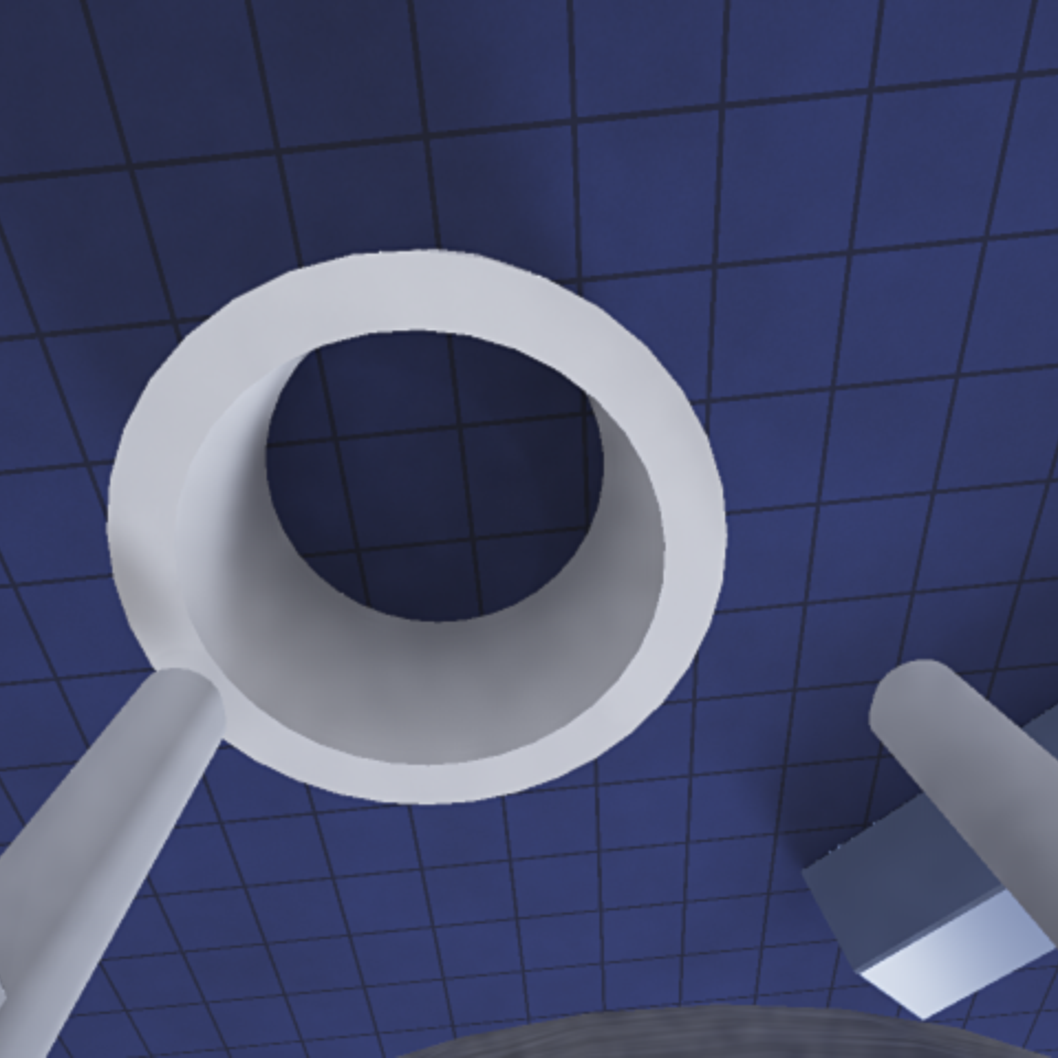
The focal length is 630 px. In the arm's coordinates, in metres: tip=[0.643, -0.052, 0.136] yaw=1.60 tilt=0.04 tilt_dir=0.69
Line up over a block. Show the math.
Block: at (948, 900)
Spot straight below the gripper: (520, 543)
Gap right in the image ≈ 0.112 m
Gap up in the image ≈ -0.092 m
Image right, in the arm's axes = (cos(yaw), sin(yaw)) = (cos(1.60), sin(1.60)) = (-0.029, 1.000)
Image up, in the arm's axes = (-sin(yaw), cos(yaw)) = (-1.000, -0.029)
Move = gap right · image right + gap up · image up = 0.112 · (-0.029, 1.000) + (-0.092) · (-1.000, -0.029) = (0.089, 0.115) m
Target = tip + move = (0.643, -0.052) + (0.089, 0.115) = (0.732, 0.063) m
Distance to move = √(0.089² + 0.115²) = 0.145 m
Lined up already (within 0.02 m)? 0.145 ≥ 0.02, so no
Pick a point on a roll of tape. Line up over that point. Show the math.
Roll of tape: at (362, 664)
Spot straight below the gripper: (520, 543)
Gap right in the image ≈ -0.036 m
Gap up in the image ≈ -0.017 m
Image right, in the arm's axes = (cos(yaw), sin(yaw)) = (cos(1.60), sin(1.60)) = (-0.029, 1.000)
Image up, in the arm's axes = (-sin(yaw), cos(yaw)) = (-1.000, -0.029)
Move = gap right · image right + gap up · image up = -0.036 · (-0.029, 1.000) + (-0.017) · (-1.000, -0.029) = (0.018, -0.036) m
Target = tip + move = (0.643, -0.052) + (0.018, -0.036) = (0.661, -0.088) m
Distance to move = √(0.018² + (-0.036)²) = 0.040 m
Lined up already (within 0.02 m)? 0.040 ≥ 0.02, so no
